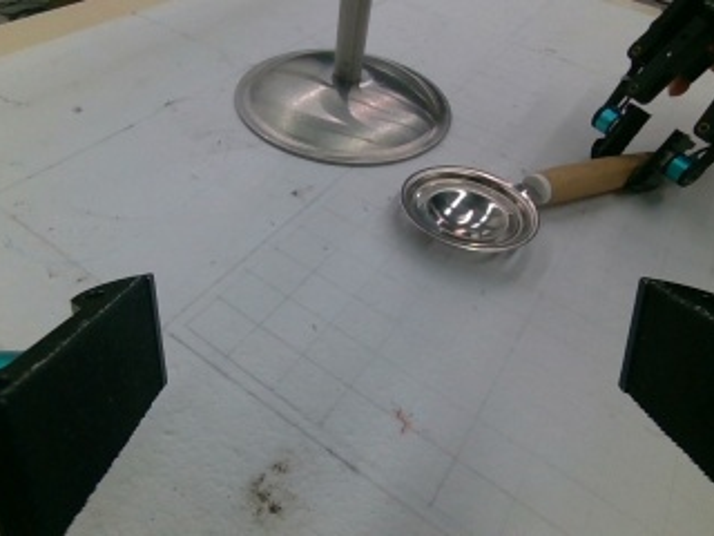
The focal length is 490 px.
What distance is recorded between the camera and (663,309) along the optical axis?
0.083m

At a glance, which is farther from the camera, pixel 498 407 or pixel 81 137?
pixel 81 137

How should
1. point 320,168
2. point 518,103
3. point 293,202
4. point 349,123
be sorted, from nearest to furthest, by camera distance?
point 293,202 → point 320,168 → point 349,123 → point 518,103

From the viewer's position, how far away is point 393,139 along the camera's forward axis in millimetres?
308

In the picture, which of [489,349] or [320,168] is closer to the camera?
[489,349]

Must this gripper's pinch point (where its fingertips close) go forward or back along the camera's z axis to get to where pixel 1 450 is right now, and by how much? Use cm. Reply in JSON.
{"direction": "back", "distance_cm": 6.1}

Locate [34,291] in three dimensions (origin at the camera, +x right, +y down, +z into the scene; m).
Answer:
(-0.138, 0.010, 0.203)

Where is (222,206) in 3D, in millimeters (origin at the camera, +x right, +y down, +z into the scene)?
(-71, -32, 252)

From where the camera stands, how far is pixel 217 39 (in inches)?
14.90

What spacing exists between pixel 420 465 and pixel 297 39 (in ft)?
1.140

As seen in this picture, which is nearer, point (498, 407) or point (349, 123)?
point (498, 407)

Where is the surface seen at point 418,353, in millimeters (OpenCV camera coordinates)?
(26, 37, 207)

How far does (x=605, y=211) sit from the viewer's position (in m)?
0.291

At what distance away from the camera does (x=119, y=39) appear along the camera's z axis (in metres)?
0.360

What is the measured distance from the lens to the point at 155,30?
0.377m

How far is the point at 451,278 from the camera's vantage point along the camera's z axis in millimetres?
239

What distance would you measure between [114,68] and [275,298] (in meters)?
0.233

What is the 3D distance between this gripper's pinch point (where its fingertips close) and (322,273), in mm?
119

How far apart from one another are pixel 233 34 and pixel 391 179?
209mm

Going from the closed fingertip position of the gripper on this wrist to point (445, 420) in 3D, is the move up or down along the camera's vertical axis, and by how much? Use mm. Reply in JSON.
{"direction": "down", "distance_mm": 51}

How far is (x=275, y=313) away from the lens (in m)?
0.211

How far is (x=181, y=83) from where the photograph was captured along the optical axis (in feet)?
1.080

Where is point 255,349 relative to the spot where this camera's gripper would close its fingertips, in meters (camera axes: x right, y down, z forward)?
(-0.048, 0.026, 0.084)

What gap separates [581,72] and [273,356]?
0.377 meters

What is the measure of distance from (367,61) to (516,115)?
0.119m

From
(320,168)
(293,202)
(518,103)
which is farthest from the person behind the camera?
(518,103)

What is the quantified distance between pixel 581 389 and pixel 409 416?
0.252ft
